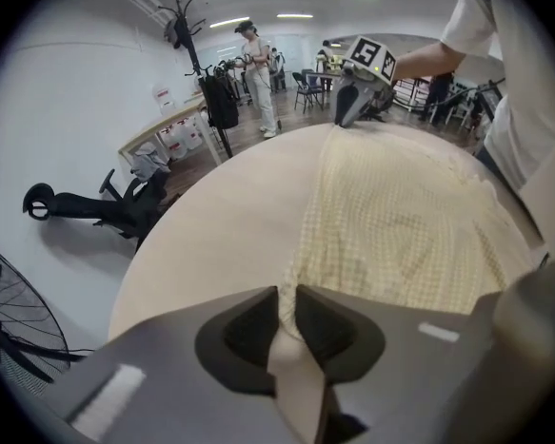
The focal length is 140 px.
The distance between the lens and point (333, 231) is 14.2 cm.
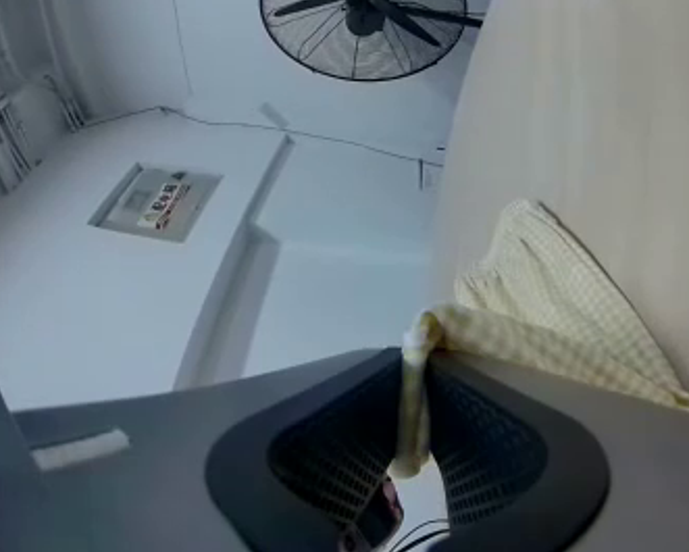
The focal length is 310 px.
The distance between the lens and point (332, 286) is 134.1 cm.
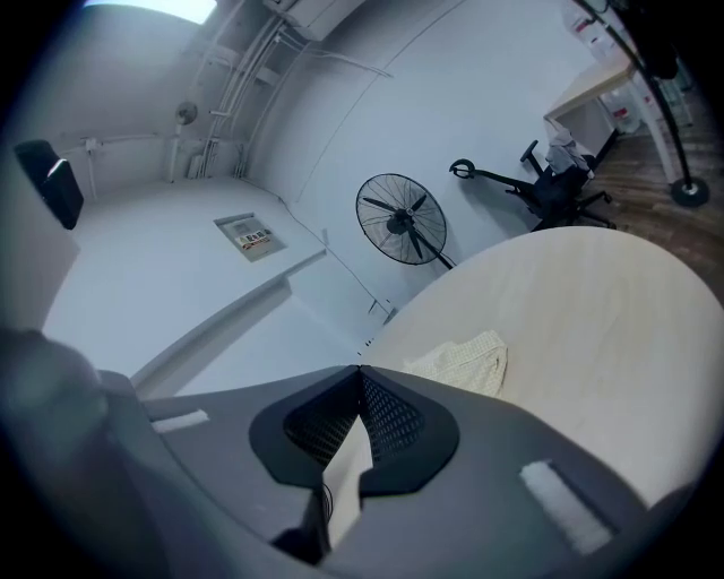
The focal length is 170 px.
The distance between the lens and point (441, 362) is 33.4 cm.
